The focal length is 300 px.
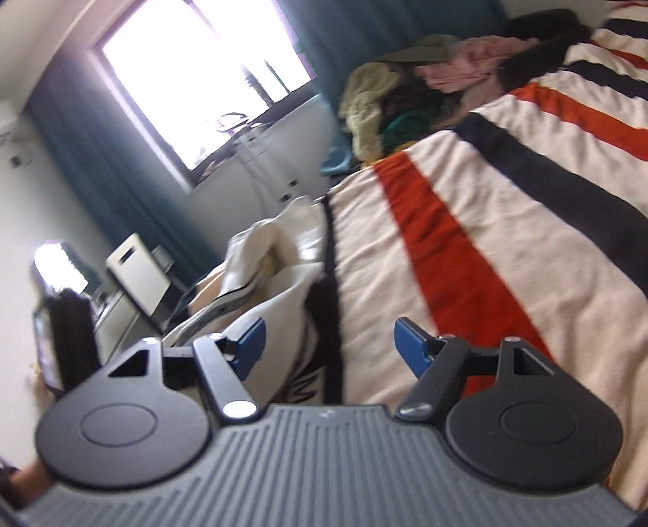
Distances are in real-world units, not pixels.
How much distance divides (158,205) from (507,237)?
205.9 centimetres

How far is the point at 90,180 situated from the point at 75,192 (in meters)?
0.211

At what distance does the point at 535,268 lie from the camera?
259 mm

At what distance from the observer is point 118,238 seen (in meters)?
1.899

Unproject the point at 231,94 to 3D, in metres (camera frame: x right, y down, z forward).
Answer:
(-0.647, -1.045, 1.725)

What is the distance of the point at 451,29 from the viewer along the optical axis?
4.385 ft

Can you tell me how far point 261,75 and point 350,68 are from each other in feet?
1.972

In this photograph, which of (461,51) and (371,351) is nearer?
(371,351)

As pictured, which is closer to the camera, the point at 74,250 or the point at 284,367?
the point at 284,367

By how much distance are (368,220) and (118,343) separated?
1402 millimetres

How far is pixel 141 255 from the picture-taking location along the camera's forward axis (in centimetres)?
144.7

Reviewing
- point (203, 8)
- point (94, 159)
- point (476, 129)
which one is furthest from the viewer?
point (94, 159)

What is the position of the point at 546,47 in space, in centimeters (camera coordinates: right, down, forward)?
(89.2, -84.0, 76.2)

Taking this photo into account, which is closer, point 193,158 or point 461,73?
point 461,73

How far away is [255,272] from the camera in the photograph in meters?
0.443

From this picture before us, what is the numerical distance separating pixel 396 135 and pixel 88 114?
2.073 meters

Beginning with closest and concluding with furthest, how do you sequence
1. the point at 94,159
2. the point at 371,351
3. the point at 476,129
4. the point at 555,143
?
the point at 371,351, the point at 555,143, the point at 476,129, the point at 94,159

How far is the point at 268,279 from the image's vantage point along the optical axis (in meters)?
0.453

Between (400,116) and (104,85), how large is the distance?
2.003m

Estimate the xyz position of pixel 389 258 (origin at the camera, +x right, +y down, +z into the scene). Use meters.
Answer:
(0.087, 0.008, 0.432)

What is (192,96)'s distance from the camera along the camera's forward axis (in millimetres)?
1696

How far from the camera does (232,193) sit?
189.2cm

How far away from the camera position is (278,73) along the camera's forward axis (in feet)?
5.423
